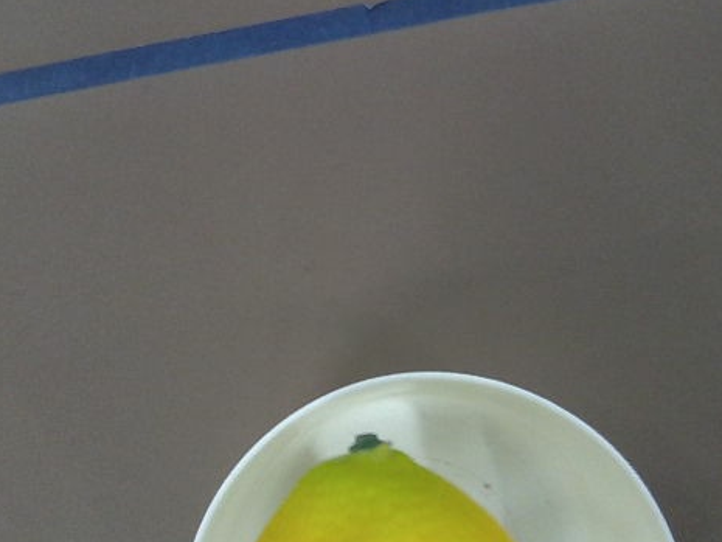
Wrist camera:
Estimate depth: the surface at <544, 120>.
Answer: 220 mm
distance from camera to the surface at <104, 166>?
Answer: 222 mm
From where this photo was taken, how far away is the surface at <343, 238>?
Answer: 220 mm
